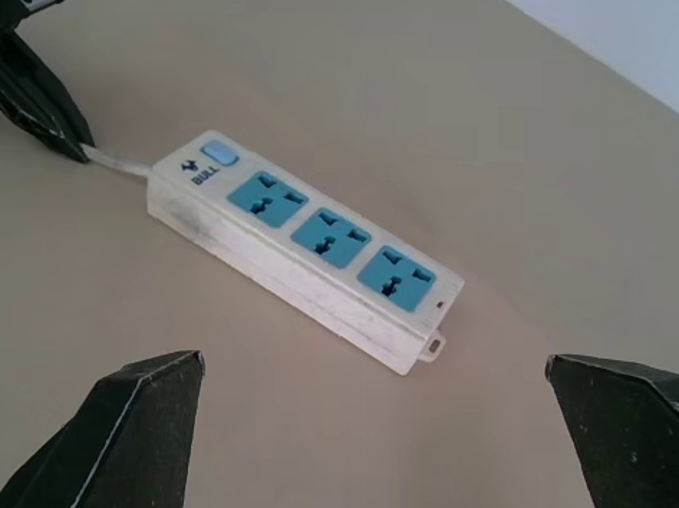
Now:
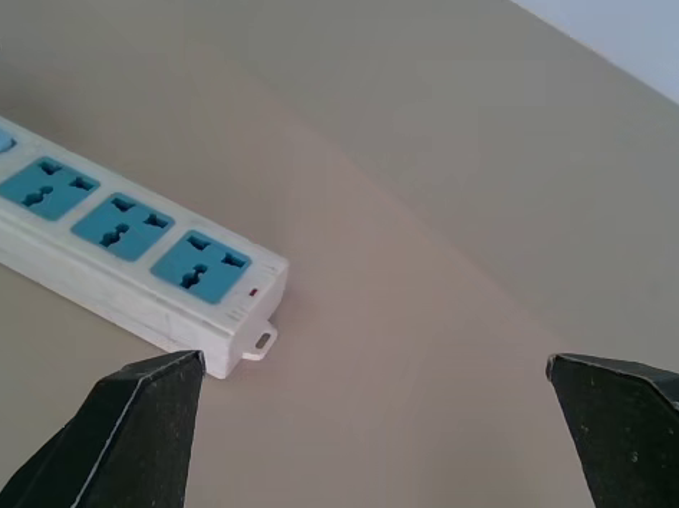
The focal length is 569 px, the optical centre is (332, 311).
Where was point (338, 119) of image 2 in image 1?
[328, 117]
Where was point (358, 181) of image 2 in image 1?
[346, 177]
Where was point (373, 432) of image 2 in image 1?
[357, 414]
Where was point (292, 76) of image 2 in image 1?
[284, 74]
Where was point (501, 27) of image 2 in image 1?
[489, 26]
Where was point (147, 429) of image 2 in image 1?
on the gripper
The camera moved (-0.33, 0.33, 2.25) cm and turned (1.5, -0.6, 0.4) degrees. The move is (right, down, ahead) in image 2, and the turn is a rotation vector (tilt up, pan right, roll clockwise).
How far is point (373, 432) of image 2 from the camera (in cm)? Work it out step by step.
Match in image 1: (357, 414)
Lens distortion: small
With the camera's turn undone = (357, 414) rotated by (-1.5, 0.6, -0.4) degrees = (364, 429)
Shift in x = 364 - 373 = -9 px, too small to triangulate
Depth ≈ 27.3 cm
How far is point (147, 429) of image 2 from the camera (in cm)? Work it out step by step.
Match in image 1: it moves with the camera, so can't triangulate
Depth ≈ 7.5 cm
